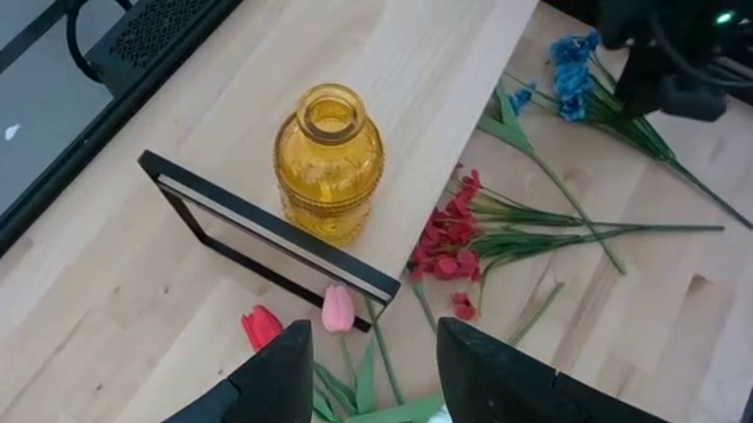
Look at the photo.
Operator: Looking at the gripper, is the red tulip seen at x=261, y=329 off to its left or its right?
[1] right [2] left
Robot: 2
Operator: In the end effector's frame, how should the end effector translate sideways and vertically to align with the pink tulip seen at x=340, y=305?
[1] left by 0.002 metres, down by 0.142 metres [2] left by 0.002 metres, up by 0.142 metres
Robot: 1
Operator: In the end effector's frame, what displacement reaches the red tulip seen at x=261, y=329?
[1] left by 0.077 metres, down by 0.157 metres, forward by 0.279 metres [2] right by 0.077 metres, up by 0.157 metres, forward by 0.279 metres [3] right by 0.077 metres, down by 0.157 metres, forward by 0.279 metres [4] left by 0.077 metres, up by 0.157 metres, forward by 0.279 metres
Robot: 1
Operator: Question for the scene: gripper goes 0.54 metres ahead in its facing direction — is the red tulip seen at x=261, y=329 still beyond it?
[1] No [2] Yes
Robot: 1
